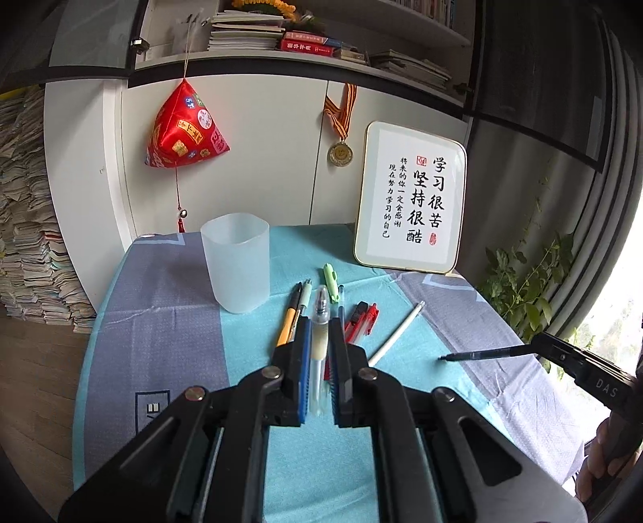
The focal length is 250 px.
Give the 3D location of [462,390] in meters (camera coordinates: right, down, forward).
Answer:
(0.157, 0.143, 0.217)

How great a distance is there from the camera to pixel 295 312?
0.935 feet

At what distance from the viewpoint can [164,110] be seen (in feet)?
1.13

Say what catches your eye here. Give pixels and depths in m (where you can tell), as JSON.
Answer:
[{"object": "table", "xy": [168, 329], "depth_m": 0.235}, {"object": "red pyramid ornament", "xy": [185, 128], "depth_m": 0.357}, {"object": "framed calligraphy board", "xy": [411, 198], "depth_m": 0.376}, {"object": "clear pen", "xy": [319, 354]}, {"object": "black pen", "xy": [484, 354]}, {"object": "frosted cup", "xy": [236, 262], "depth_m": 0.232}]

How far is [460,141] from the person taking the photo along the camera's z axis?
68.8 cm

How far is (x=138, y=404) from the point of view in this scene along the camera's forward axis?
15.3 centimetres

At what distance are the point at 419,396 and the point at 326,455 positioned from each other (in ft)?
0.48

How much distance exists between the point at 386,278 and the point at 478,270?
638 millimetres

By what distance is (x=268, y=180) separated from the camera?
60.5 centimetres

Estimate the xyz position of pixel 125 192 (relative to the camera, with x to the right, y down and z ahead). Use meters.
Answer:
(-0.520, -0.185, 0.476)

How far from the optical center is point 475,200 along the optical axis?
77.8 centimetres

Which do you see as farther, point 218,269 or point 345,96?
point 345,96

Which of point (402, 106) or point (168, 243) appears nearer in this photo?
point (168, 243)

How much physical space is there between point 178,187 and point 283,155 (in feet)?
0.93

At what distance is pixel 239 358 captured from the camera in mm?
228

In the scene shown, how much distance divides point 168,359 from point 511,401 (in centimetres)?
39.4

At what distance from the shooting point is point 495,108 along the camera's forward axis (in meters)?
0.54

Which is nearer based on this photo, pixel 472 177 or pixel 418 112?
pixel 418 112
